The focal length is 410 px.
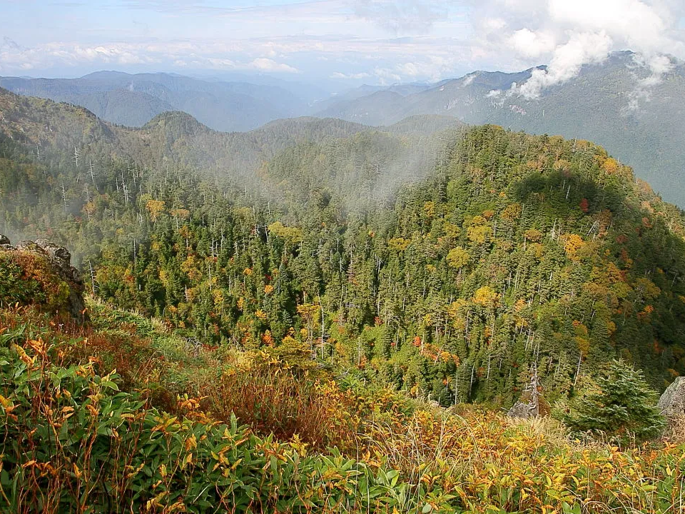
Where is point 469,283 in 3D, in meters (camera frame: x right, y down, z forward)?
(24.38, 5.16, 76.73)

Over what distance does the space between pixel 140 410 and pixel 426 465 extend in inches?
86.6

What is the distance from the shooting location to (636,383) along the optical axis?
1145 cm

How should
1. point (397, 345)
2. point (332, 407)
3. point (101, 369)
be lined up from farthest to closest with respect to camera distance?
point (397, 345)
point (332, 407)
point (101, 369)

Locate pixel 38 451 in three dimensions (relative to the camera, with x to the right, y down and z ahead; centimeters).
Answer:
(-176, 113, 244)

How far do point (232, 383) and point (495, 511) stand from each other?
3310mm

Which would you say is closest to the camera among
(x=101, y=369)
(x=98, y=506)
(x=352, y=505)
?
(x=98, y=506)

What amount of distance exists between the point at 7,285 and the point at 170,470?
7.21m

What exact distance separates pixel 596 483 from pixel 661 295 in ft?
272

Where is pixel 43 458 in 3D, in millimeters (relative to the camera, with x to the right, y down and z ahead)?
(-1684, 1142, 2378)

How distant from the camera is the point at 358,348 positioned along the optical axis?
244 feet

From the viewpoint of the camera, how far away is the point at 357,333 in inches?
3132

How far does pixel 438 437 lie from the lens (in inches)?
181

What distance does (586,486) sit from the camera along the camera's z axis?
3.39 metres

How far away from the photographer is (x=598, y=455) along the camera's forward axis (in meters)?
4.24

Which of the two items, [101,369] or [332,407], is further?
[332,407]

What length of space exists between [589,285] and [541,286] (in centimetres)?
727

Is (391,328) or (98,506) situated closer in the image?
(98,506)

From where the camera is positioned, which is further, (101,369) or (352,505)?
(101,369)

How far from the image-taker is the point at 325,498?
9.57 feet

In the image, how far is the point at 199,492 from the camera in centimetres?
265

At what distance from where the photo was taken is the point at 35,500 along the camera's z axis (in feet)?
7.46

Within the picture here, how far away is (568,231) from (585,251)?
7.70m
